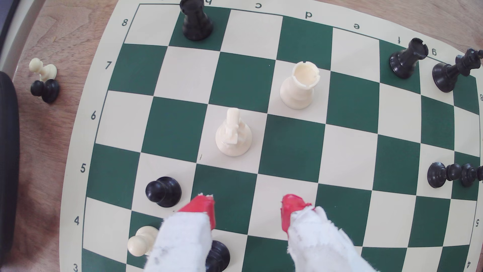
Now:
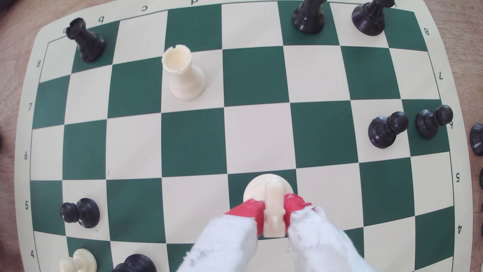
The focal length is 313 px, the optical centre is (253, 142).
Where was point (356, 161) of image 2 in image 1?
[414, 194]
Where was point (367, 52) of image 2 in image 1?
[438, 105]
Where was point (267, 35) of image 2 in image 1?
[368, 69]
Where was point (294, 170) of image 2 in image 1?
[370, 191]
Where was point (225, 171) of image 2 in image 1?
[316, 181]
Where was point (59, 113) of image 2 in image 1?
[147, 83]
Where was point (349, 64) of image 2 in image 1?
[424, 113]
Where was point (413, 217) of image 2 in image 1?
[441, 247]
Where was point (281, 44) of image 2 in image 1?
[378, 80]
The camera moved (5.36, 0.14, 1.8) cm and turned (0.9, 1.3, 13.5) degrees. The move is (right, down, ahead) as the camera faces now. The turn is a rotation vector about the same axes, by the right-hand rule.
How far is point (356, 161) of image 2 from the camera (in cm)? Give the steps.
Same point in image 1: (414, 194)
Lens distortion: too large to triangulate
Depth by eye ~ 16.8 cm
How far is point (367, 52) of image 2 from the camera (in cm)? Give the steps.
Same point in image 1: (438, 105)
Lens distortion: too large to triangulate
Depth by eye ~ 18.3 cm
